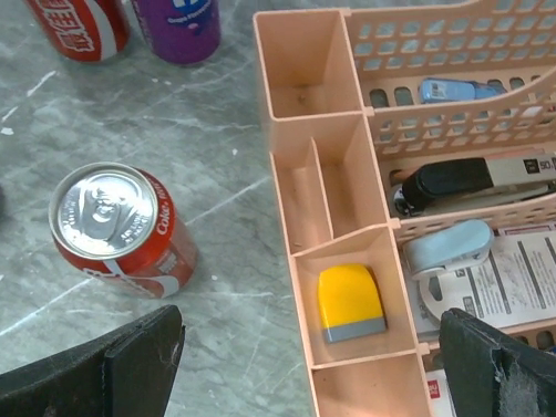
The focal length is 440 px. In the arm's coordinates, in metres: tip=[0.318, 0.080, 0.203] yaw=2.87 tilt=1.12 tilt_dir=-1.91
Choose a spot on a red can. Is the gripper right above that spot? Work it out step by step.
Red can: pixel (117, 229)
Spot straight below the gripper: (289, 341)
Gap right in the picture ~ -0.096 m
Gap up in the picture ~ 0.051 m
Picture right, in the arm's axes = (cos(yaw), sin(yaw)) = (cos(2.87), sin(2.87)) = (-0.963, 0.268)
Picture up, in the arm's axes = (-sin(yaw), cos(yaw)) = (-0.268, -0.963)
Move = gap right * picture right + gap up * picture up = -0.096 * (-0.963, 0.268) + 0.051 * (-0.268, -0.963) = (0.079, -0.075) m
New position = tip + move = (0.318, 0.080) + (0.079, -0.075) = (0.397, 0.005) m
Distance to move = sqrt(0.079**2 + (-0.075)**2) = 0.109 m
Lined up (within 0.02 m)? 0.109 >= 0.02, so no
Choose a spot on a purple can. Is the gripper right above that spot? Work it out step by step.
Purple can: pixel (179, 28)
Spot straight below the gripper: (289, 341)
Gap right in the picture ~ -0.091 m
Gap up in the picture ~ 0.231 m
Picture right, in the arm's axes = (cos(yaw), sin(yaw)) = (cos(2.87), sin(2.87)) = (-0.963, 0.268)
Picture up, in the arm's axes = (-sin(yaw), cos(yaw)) = (-0.268, -0.963)
Move = gap right * picture right + gap up * picture up = -0.091 * (-0.963, 0.268) + 0.231 * (-0.268, -0.963) = (0.026, -0.247) m
New position = tip + move = (0.318, 0.080) + (0.026, -0.247) = (0.344, -0.167) m
Distance to move = sqrt(0.026**2 + (-0.247)**2) = 0.248 m
Lined up (within 0.02 m)? 0.248 >= 0.02, so no
